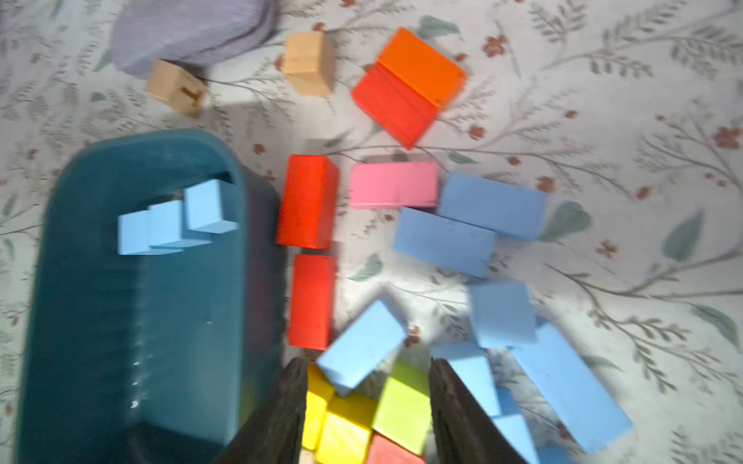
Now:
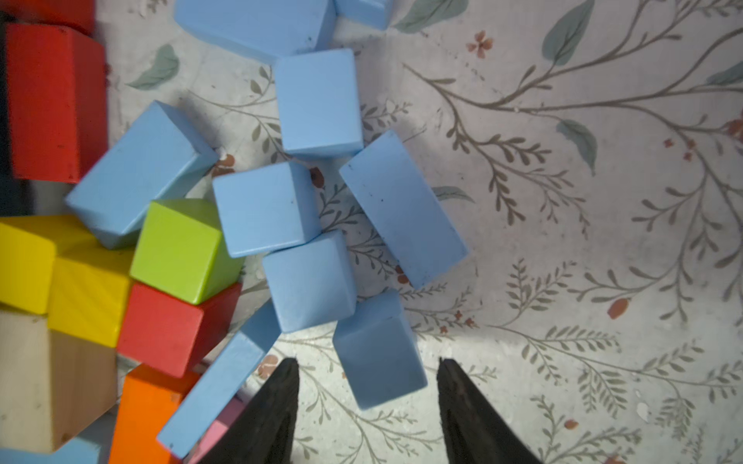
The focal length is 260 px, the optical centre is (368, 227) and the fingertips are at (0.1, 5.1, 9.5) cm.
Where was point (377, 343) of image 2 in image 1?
out of view
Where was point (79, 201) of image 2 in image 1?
[326, 363]
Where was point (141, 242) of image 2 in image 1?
[382, 405]
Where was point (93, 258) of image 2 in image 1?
[342, 409]
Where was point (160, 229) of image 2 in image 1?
[394, 396]
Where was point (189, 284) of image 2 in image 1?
[413, 438]
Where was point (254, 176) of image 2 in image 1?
[462, 365]
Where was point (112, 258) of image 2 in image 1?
[348, 407]
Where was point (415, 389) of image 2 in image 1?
out of view
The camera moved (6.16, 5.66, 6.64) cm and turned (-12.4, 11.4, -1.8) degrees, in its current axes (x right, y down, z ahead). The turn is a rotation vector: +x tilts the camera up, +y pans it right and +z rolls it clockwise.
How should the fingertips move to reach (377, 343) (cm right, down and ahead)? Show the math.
In image 1: out of view, so can't triangulate
Estimated depth: about 10.4 cm
Right of the camera: about 0.4 cm
Down from the camera: about 4.4 cm
Offset = (right, down, depth) - fingertips = (0.4, 4.4, 10.4) - (0.1, 5.1, 9.5) = (0.3, -0.7, 0.9) cm
Would the fingertips close on that exact spot? maybe
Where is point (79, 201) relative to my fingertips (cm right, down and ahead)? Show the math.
In image 1: (326, 363)
Lens distortion: small
With the camera's turn undone = (326, 363) rotated by (12.4, -11.4, 1.8) degrees = (273, 301)
Shift in x = 273 - 79 = 194 px
Pixels from centre = 273 - 368 = -95 px
Depth = (focal length * move right - pixels from centre * move ahead) / shift = (260 * 6.16 - (-95) * 6.64) / 194 = (1601.6 - (-630.8)) / 194 = 2232.4 / 194 = 11.5 cm
Right of the camera = (x - centre x) * depth / focal length = (79 - 368) * 11.5 / 260 = -12.8 cm
Down from the camera = (y - centre y) * depth / focal length = (201 - 227) * 11.5 / 260 = -1.1 cm
Offset = (right, down, depth) - fingertips = (-12.8, -1.1, 11.5) - (0.1, 5.1, 9.5) = (-12.9, -6.2, 2.0) cm
Would the fingertips close on that exact spot? no
